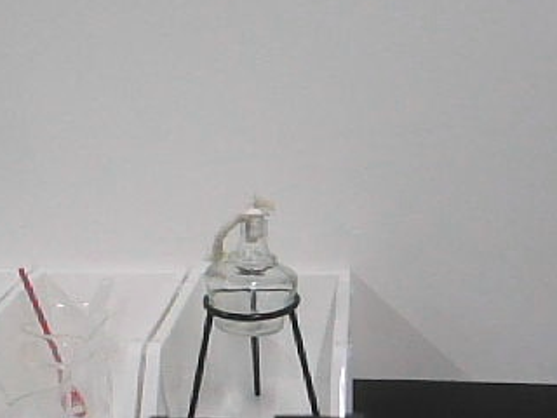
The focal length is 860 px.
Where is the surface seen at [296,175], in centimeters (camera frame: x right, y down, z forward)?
(1.7, -3.1, 79.9)

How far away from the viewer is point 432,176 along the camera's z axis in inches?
31.03

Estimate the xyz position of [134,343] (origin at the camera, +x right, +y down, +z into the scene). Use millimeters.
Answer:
(-112, 106, 662)

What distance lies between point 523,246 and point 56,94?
1.483 ft

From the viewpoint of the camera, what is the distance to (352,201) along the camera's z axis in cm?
80.2

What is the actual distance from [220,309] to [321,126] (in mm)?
204

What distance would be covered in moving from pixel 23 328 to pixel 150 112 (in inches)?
8.93

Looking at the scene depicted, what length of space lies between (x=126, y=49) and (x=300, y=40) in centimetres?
15.7

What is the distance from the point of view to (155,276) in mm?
832

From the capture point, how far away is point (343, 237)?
0.812 metres

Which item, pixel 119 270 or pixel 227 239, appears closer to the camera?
pixel 227 239

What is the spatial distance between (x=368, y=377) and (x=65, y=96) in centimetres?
39.6

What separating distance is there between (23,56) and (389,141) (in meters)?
0.342

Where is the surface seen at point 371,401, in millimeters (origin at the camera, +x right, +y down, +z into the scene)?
(87, 181, 802)

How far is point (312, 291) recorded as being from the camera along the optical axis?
803 mm

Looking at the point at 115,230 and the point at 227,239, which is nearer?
the point at 227,239

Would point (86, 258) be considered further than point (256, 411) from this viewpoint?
Yes

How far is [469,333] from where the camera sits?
0.824 m

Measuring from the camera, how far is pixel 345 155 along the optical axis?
791mm

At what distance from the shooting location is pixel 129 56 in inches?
30.87

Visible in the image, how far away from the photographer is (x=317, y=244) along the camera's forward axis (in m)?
0.816
